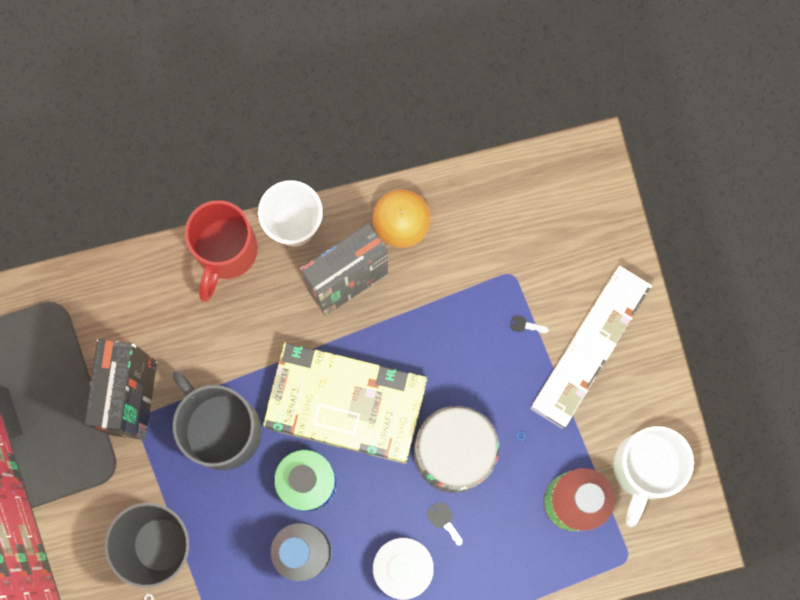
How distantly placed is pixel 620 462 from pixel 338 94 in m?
1.018

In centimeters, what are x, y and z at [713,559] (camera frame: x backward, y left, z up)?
(-195.8, -35.5, -29.4)

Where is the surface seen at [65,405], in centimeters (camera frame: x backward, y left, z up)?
(-196.9, 38.1, -12.0)

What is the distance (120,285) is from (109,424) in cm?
25.4

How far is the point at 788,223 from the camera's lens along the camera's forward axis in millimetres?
2703

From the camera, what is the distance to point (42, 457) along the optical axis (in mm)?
1961

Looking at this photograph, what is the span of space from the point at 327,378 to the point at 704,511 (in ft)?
1.494

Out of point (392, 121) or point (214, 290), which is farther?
point (392, 121)

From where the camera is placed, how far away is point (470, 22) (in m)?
2.746

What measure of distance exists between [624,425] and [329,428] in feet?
1.118

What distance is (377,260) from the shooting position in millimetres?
1856

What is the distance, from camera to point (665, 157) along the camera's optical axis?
2.717 meters

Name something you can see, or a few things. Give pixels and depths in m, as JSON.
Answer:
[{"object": "cup", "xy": [290, 213], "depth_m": 2.007}, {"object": "key", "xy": [524, 325], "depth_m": 1.991}]

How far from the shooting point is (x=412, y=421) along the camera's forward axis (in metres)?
1.917

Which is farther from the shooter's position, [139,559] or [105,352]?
[139,559]

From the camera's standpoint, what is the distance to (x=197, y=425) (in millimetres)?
1972

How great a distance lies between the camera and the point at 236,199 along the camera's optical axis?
8.876 ft

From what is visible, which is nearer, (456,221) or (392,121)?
(456,221)
